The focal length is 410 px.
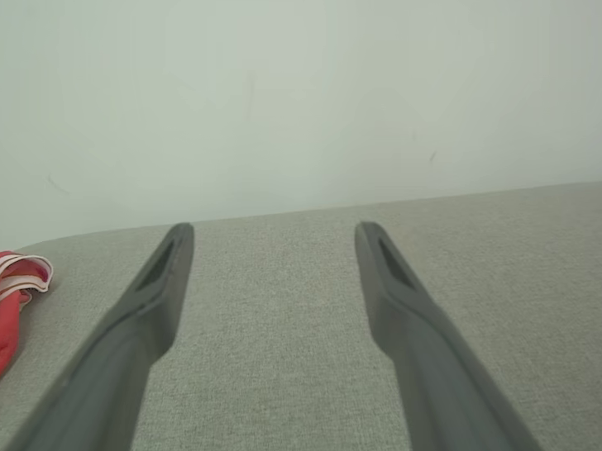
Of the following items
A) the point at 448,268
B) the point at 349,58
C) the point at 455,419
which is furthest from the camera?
the point at 349,58

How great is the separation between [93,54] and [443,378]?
623mm

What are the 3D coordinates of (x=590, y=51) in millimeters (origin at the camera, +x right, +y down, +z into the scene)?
(423, -255, 598)

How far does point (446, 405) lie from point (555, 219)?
1.344 feet

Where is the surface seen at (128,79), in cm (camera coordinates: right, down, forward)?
(-24.7, -21.0, 55.4)

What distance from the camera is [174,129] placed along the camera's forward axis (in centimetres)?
58.8

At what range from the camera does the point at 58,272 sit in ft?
1.302

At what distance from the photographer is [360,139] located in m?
0.622

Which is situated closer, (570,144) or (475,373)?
(475,373)

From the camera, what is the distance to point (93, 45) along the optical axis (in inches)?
20.92

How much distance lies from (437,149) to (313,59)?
237 mm

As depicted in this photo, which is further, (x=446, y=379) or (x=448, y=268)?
(x=448, y=268)

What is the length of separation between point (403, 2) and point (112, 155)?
0.474 m

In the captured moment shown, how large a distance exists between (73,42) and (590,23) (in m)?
0.733

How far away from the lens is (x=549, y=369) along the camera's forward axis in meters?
0.244

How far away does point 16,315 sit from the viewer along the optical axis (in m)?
0.293

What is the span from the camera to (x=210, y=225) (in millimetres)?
469

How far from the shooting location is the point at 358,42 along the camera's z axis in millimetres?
565

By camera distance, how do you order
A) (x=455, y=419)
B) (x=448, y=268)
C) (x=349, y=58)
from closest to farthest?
(x=455, y=419), (x=448, y=268), (x=349, y=58)

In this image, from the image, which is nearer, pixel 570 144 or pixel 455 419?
pixel 455 419

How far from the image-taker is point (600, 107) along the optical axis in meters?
0.633

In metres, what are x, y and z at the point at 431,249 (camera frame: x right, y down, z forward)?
(0.117, 0.021, 0.370)

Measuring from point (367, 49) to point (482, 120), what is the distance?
0.210 metres
